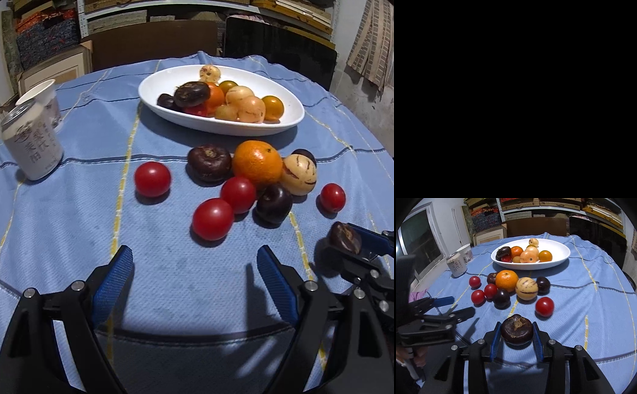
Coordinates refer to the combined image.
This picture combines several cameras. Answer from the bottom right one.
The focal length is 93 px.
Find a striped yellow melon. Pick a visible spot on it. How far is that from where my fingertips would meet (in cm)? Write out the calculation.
Where the fingertips would meet: pixel (518, 326), depth ≈ 12.9 cm
Striped yellow melon: pixel (526, 290), depth ≈ 14.7 cm
Forward = object depth - fingertip depth = 14.7 - 12.9 = 1.8 cm
Right of the fingertips ≈ 1.4 cm
Down from the fingertips ≈ -5.3 cm
Total distance = sqrt(forward^2 + right^2 + down^2) = sqrt(1.8^2 + 1.4^2 + (-5.3)^2) = 5.8 cm
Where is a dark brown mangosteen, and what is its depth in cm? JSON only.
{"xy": [517, 330], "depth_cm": 10.5}
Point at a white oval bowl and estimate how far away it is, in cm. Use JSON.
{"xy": [560, 249], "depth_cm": 26.3}
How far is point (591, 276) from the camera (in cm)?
16.3
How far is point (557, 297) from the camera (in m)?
0.163
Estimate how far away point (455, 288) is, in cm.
24.8
